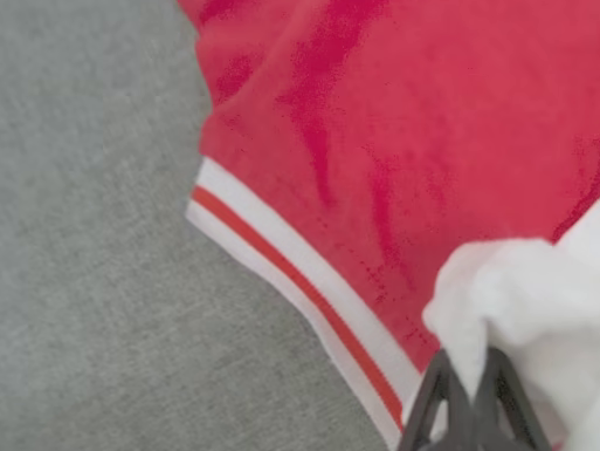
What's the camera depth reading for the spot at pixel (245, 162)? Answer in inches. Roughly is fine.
About 7 inches
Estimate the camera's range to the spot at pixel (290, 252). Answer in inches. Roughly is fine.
About 6 inches
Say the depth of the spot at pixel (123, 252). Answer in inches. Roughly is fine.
About 8 inches
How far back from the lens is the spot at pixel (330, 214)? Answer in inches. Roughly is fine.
About 6 inches
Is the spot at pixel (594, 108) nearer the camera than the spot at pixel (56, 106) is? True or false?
True
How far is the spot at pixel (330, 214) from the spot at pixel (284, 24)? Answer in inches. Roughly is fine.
About 2 inches
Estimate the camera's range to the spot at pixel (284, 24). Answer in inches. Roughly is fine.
About 7 inches
